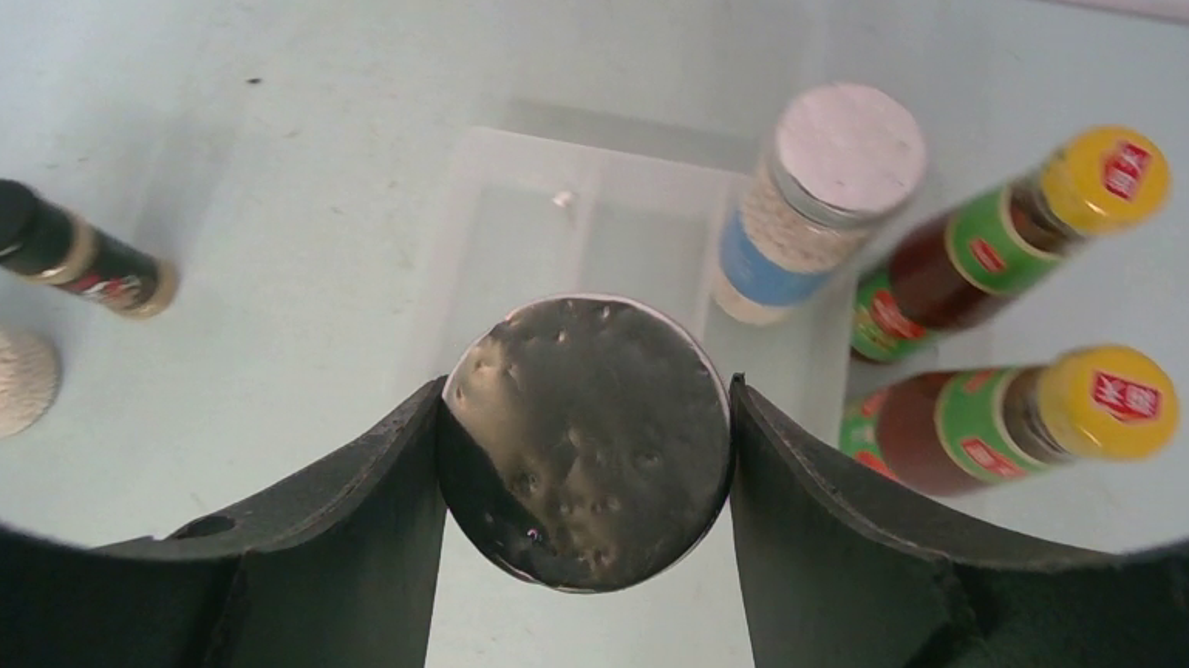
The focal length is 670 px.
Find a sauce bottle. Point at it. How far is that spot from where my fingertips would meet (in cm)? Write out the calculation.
Where the fingertips would meet: pixel (590, 397), depth ≈ 14.9 cm
Sauce bottle: pixel (971, 259), depth ≈ 25.1 cm
Forward = object depth - fingertip depth = 25.1 - 14.9 = 10.2 cm
Right of the fingertips ≈ 14.3 cm
Down from the fingertips ≈ -4.1 cm
Distance = √(forward² + right² + down²) = √(10.2² + 14.3² + (-4.1)²) = 18.0 cm
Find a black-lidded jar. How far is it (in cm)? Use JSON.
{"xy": [11, 229], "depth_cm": 29.2}
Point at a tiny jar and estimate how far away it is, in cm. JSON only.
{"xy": [840, 173], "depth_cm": 24.4}
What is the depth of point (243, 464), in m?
0.369
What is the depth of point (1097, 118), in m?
0.425
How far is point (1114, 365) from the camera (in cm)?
18.5
